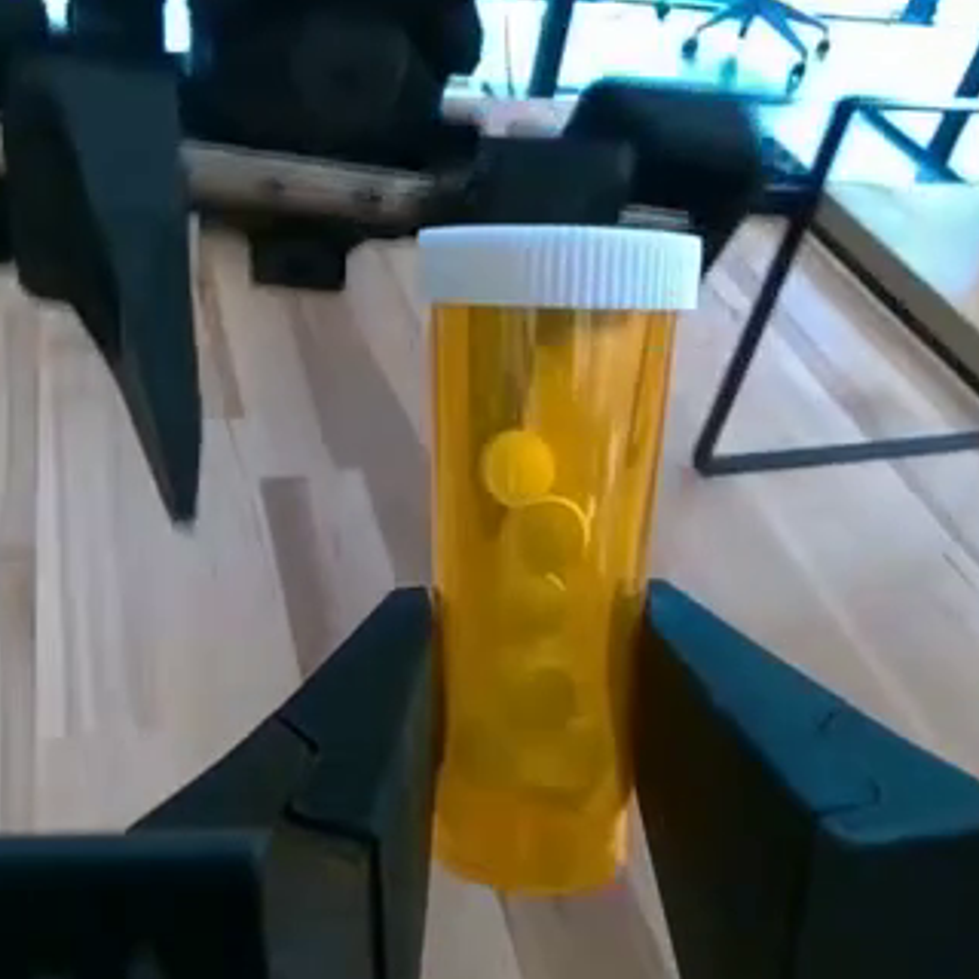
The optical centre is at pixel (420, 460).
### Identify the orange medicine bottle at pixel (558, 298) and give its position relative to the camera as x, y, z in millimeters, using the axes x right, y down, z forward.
11, -14, 87

